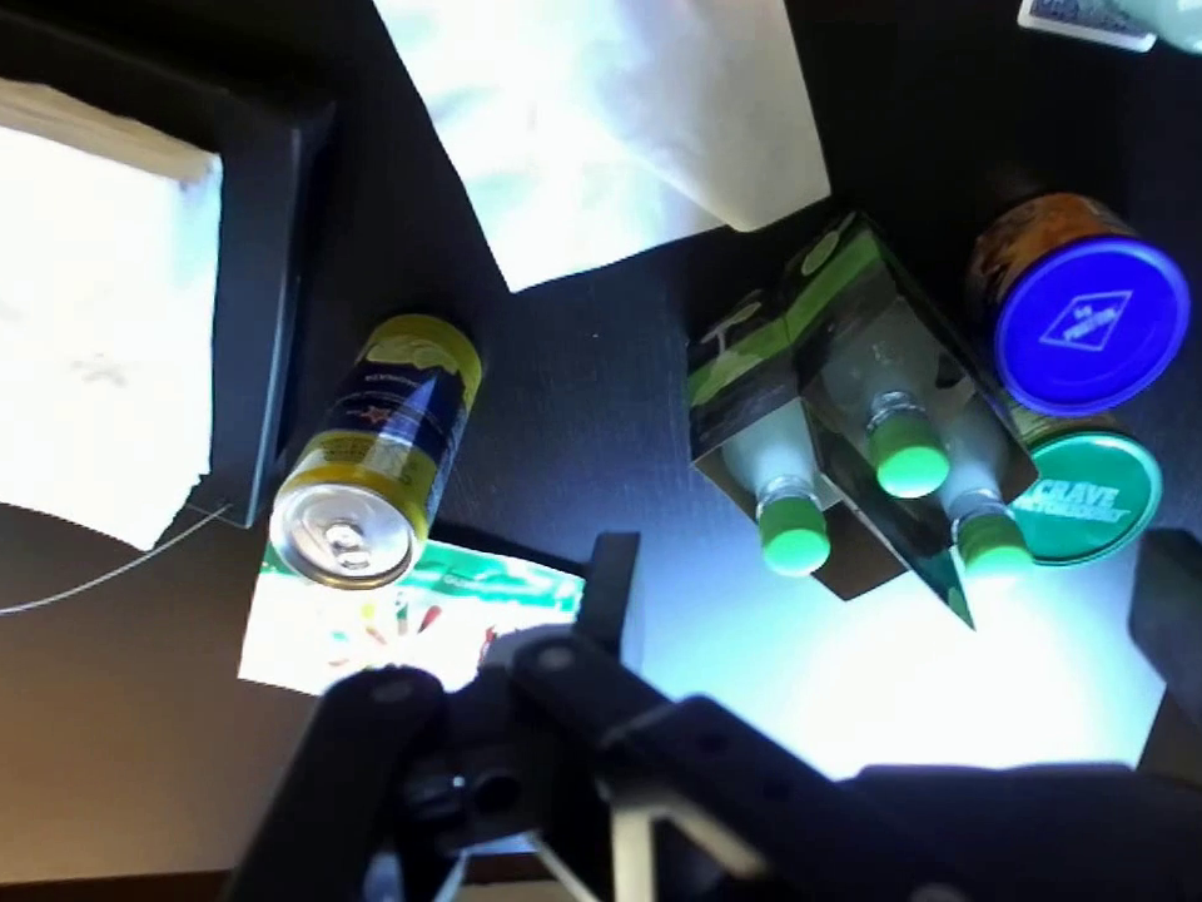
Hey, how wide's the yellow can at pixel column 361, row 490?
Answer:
5.3 cm.
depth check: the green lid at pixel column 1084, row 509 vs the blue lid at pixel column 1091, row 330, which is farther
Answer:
The green lid.
